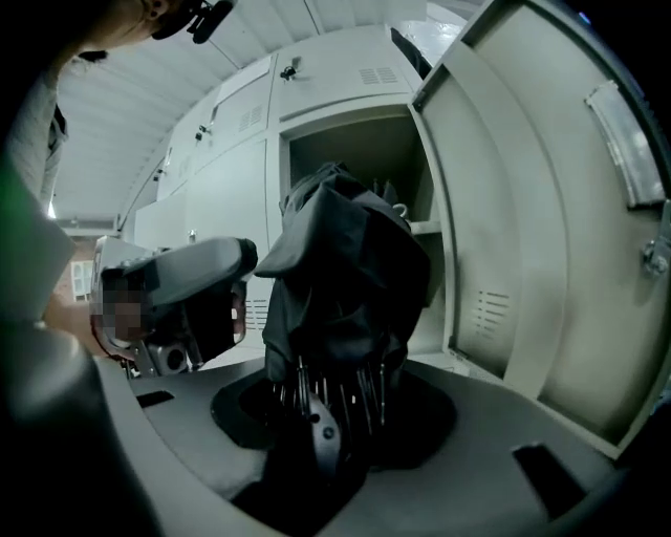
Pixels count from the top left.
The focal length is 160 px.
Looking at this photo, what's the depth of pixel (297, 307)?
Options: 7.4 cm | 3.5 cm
7.4 cm
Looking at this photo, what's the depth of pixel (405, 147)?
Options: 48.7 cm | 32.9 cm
32.9 cm
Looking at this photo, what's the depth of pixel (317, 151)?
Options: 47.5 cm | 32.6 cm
32.6 cm
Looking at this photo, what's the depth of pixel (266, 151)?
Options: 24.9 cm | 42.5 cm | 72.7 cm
24.9 cm
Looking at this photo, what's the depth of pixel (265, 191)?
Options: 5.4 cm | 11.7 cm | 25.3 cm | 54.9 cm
25.3 cm
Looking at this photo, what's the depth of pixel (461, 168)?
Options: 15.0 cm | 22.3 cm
15.0 cm
